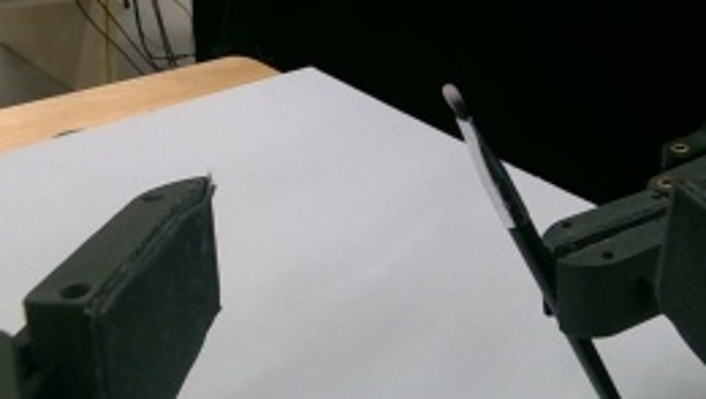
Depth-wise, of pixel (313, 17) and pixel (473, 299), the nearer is pixel (473, 299).
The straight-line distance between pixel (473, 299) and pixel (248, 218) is 15.7 centimetres.
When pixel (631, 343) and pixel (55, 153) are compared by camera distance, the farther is pixel (55, 153).
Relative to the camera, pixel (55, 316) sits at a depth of 6.5 centimetres.
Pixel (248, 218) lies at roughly 40.0 centimetres from the camera.
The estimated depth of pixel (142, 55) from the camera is 179.1 centimetres.
